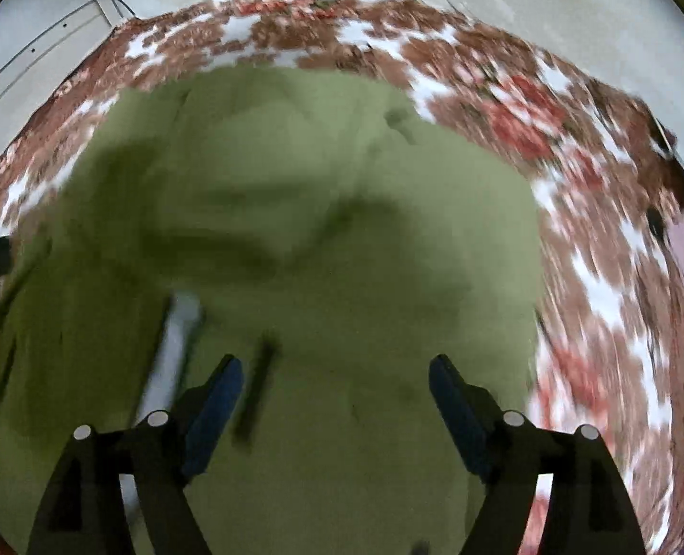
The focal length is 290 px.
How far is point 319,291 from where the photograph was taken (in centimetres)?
22.6

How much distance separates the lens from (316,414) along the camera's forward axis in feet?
0.651

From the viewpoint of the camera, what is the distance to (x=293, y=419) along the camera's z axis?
195 millimetres

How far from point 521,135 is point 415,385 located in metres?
0.445

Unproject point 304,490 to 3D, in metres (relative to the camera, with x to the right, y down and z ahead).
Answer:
(-0.027, 0.156, 0.172)

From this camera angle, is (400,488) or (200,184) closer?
(400,488)

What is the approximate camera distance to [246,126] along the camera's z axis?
268mm

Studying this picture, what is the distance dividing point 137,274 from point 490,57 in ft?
2.394

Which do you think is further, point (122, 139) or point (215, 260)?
point (122, 139)

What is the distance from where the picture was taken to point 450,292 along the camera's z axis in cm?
24.2

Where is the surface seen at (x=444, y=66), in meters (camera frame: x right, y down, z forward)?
(0.198, -0.409, 0.433)

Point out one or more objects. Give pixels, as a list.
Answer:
- flowered cover (596, 271)

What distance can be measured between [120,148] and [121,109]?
11.0cm

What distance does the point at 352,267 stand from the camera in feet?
0.776

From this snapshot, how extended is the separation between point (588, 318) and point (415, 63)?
0.515 m

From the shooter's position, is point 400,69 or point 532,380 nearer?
point 532,380

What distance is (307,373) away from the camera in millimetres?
209

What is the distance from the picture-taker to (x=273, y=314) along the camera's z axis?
216 mm
